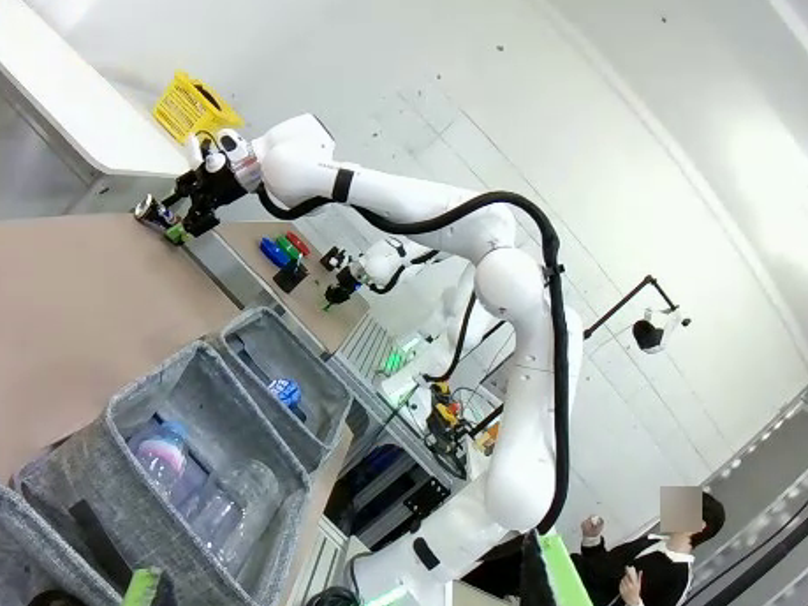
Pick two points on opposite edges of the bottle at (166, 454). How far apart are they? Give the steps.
Actual size ≈ 5.6 cm
Edges: (147, 435), (183, 471)
Size in the image = √((183 − 147)² + (471 − 435)²) = 51 px
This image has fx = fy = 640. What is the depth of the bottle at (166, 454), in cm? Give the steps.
Depth = focal length × actual size ÷ size in the image = 640 × 5.6 ÷ 51 = 70.3 cm
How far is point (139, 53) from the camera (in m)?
2.398
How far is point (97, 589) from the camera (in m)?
0.409
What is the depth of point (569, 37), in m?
2.814
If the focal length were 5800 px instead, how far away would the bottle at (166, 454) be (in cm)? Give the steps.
Depth = focal length × actual size ÷ size in the image = 5800 × 5.6 ÷ 51 = 636.9 cm
